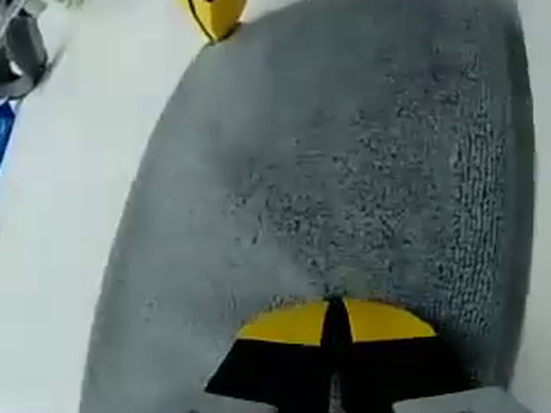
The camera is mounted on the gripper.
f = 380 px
The spot at pixel (404, 158) has a depth from the camera of 5 inches.
Seen from the camera, the grey towel seen at (346, 160) lies at a depth of 5 inches.
Comparing the spot at pixel (489, 128) and the white table seen at (62, 231), the smaller distance from the camera belongs to the spot at pixel (489, 128).
Between the grey towel seen at (346, 160) and the white table seen at (62, 231), the distance is 9 inches.
Between the spot at pixel (286, 109) and the spot at pixel (543, 266), the more distant from the lens is the spot at pixel (286, 109).
From the viewpoint of this photo, the spot at pixel (367, 291) is 5 inches away.
Of the spot at pixel (163, 31) and the spot at pixel (243, 43), the one sitting further away is the spot at pixel (163, 31).
